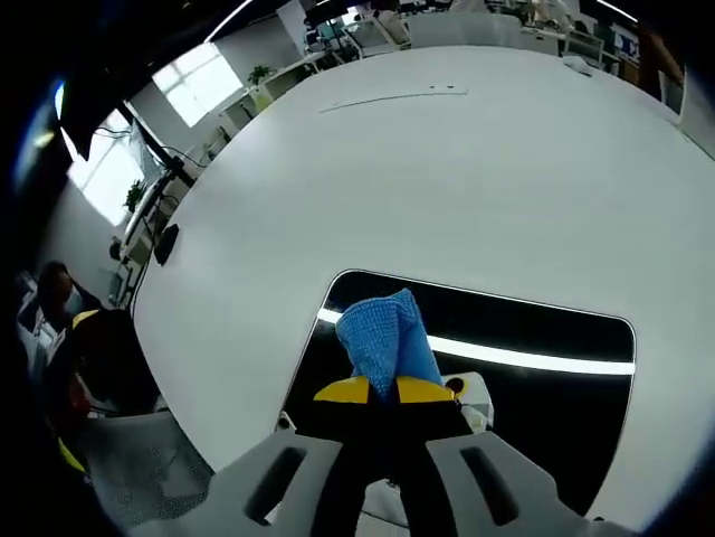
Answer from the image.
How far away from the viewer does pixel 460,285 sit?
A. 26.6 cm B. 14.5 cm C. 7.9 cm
B

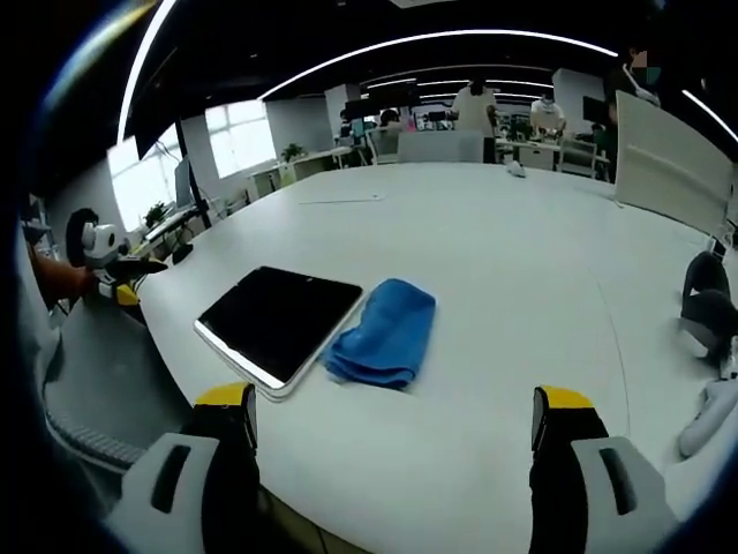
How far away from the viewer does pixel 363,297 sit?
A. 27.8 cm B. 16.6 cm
A

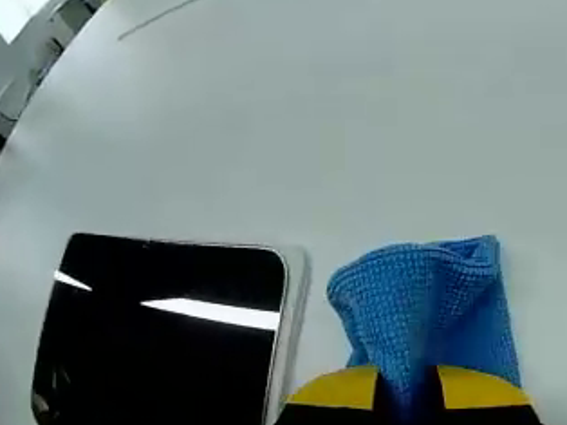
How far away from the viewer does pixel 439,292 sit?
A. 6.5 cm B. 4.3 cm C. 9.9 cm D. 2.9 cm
C

